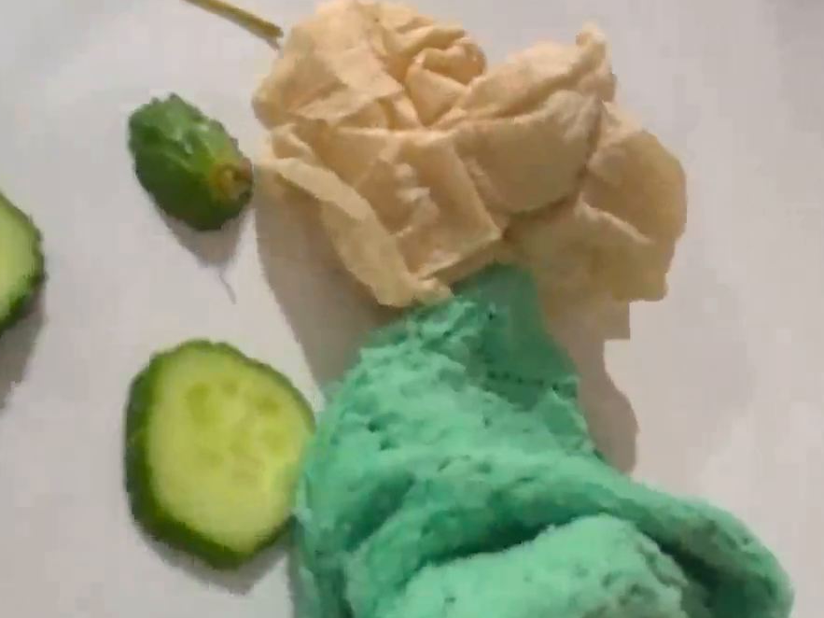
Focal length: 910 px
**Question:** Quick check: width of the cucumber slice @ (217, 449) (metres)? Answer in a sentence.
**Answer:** The physical width of the cucumber slice @ (217, 449) comes out to 0.025 m.

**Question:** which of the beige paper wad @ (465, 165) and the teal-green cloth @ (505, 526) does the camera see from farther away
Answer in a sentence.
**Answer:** Between the beige paper wad @ (465, 165) and the teal-green cloth @ (505, 526), the object deeper in the scene is the beige paper wad.

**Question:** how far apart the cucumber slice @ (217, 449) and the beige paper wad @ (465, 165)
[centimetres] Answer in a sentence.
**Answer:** As the crow flies, the cucumber slice @ (217, 449) to the beige paper wad @ (465, 165) is 5.8 cm.

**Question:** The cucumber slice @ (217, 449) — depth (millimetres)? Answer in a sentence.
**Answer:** The range from the camera to the cucumber slice @ (217, 449) is 121 mm.

